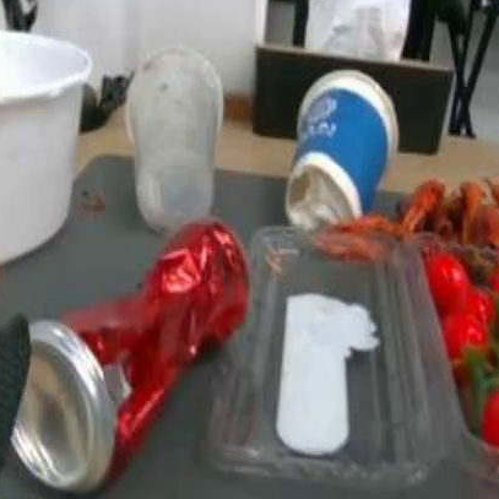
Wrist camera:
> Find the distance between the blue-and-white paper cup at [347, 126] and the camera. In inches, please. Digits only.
19.0
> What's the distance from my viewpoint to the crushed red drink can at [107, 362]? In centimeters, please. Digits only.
25.1
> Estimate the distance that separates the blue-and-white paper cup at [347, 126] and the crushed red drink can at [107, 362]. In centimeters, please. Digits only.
29.9
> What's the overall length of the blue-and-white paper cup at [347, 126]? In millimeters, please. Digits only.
125
